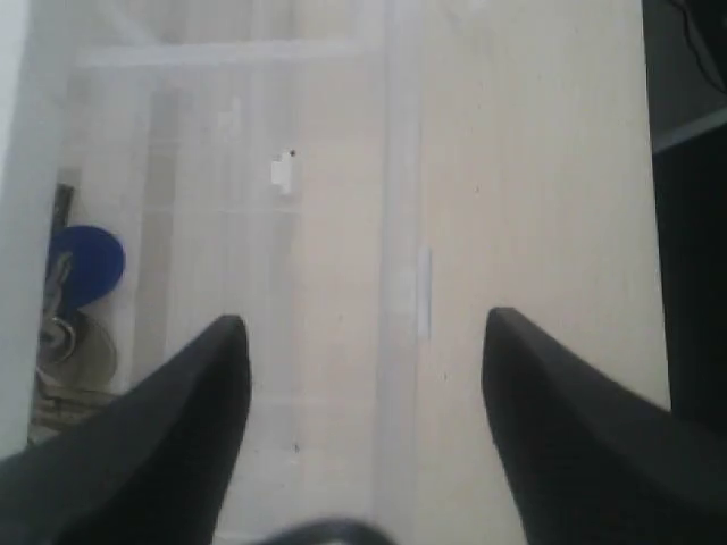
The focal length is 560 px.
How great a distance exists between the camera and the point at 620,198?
331 millimetres

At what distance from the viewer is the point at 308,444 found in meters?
0.333

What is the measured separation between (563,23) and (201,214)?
27.1 centimetres

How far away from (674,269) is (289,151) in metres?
0.250

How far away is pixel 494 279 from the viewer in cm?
33.4

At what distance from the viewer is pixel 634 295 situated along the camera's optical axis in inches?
12.45

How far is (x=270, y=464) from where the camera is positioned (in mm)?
335

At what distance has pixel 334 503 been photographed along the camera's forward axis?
1.057 feet

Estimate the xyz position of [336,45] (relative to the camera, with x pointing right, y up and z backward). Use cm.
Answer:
(-1.8, 14.4, -40.1)

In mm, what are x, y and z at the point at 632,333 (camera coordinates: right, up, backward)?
(149, -47, -311)

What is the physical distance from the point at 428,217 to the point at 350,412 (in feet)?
0.422

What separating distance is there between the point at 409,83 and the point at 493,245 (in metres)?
0.127

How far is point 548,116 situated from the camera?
0.354 metres

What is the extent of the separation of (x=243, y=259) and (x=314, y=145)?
0.091 metres

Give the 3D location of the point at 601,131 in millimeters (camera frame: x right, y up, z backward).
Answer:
(147, 71, -344)

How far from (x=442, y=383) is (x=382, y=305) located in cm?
5.8

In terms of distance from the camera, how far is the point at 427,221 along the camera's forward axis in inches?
13.88

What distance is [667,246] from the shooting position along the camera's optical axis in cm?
32.6
